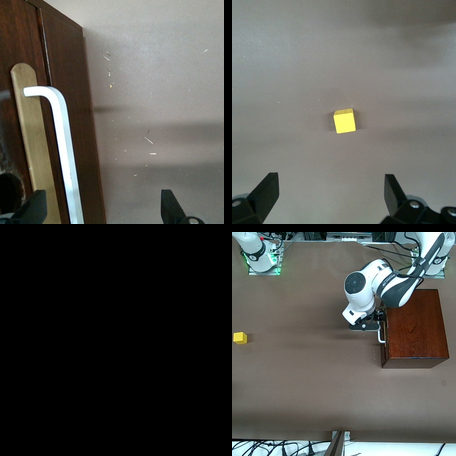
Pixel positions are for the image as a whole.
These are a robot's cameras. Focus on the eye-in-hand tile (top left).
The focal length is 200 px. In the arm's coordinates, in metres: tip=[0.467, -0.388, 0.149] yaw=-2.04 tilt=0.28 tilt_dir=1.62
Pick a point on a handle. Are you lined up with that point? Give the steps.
Handle: pixel (67, 166)
Spot straight below the gripper: (133, 140)
Offset right in the picture ≈ -0.032 m
Offset up in the picture ≈ 0.024 m, after correcting for the viewing angle (in raw pixels, the point is below the landing spot)
Picture right, in the arm's axes = (cos(yaw), sin(yaw)) = (cos(-2.04), sin(-2.04)) = (-0.452, -0.892)
Picture up, in the arm's axes = (-sin(yaw), cos(yaw)) = (0.892, -0.452)
Move = offset right × picture right + offset up × picture up = -0.032 × (-0.452, -0.892) + 0.024 × (0.892, -0.452) = (0.036, 0.018) m
Target = tip + move = (0.467, -0.388) + (0.036, 0.018) = (0.503, -0.370) m
Distance to move = √(0.036² + 0.018²) = 0.040 m
Lined up (within 0.02 m)? 0.040 ≥ 0.02, so no
